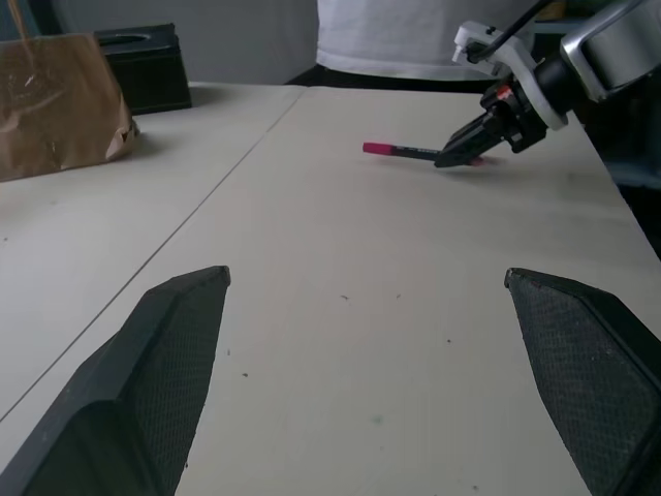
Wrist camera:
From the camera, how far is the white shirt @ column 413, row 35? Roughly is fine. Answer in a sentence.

It's roughly 601 mm from the lens.

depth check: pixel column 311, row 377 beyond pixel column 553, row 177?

No

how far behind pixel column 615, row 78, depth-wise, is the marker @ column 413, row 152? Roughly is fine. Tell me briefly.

Roughly 116 mm.

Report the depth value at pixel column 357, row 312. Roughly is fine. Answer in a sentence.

It's 251 mm away.

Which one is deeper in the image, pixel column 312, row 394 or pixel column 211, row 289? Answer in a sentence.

Pixel column 312, row 394 sits farther back.

